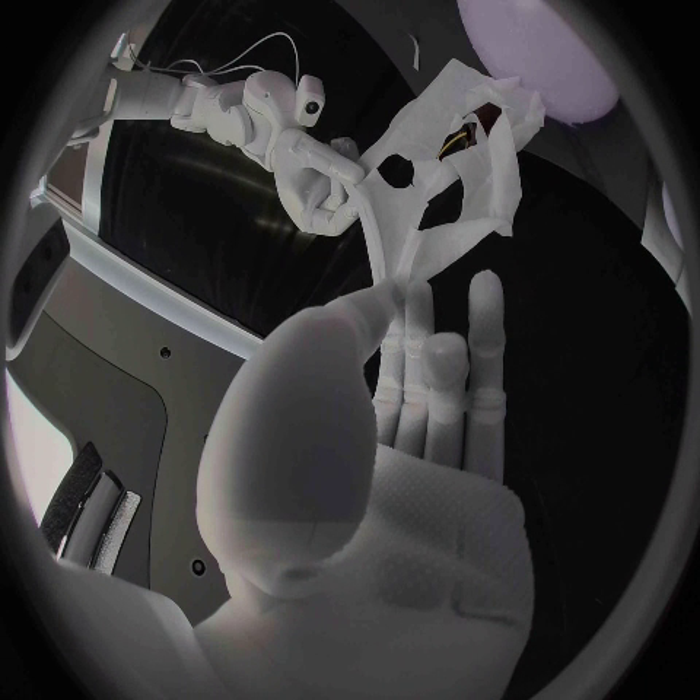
The spot at pixel <200, 366> from the spot at pixel <309, 273>, distance in metres? Answer: 0.95
what is distance of the spot at pixel <266, 331> to the camera
Use metres. Answer: 1.62
What is the true 3D distance from the spot at pixel <215, 407> to the spot at pixel <194, 191> in metres? Answer: 1.09
Give me the depth of the spot at pixel <236, 305>. Use metres. Answer: 1.41
Note to self: check how much farther the spot at pixel <273, 274> is from the camera than the spot at pixel <194, 191>. Use metres. Answer: 0.52
Depth estimate for the spot at pixel <215, 407>, please. Use metres. Answer: 1.12
